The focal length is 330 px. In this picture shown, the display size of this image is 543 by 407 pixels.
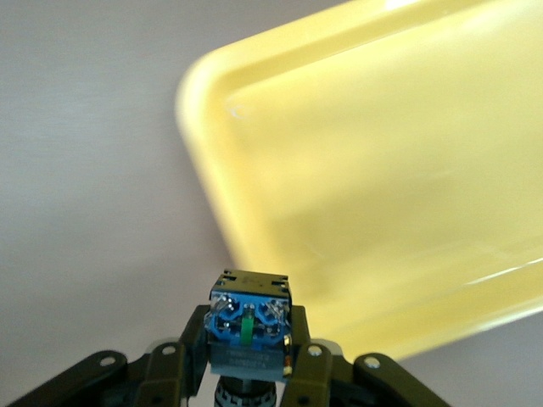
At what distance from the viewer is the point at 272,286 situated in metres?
0.15

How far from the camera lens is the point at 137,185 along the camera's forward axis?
24.2 centimetres

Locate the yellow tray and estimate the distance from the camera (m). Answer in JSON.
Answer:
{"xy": [383, 169], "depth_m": 0.254}

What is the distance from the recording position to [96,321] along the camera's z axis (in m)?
0.27

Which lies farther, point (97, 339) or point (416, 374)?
point (416, 374)

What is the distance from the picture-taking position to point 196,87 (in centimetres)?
20.3

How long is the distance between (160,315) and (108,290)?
4.7cm

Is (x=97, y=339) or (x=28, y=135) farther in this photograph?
(x=97, y=339)

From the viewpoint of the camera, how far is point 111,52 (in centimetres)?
21.5

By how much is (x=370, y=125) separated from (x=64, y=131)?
219mm

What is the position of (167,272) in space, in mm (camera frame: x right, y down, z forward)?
(-85, 55, 264)

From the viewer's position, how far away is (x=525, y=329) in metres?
0.31

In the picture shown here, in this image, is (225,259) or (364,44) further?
(225,259)

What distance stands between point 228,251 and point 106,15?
18.2 cm

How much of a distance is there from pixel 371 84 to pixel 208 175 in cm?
13.3

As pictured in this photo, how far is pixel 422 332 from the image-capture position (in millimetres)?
275

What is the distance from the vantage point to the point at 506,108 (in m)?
0.25

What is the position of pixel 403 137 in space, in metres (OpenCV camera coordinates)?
(0.098, -0.051, 0.248)
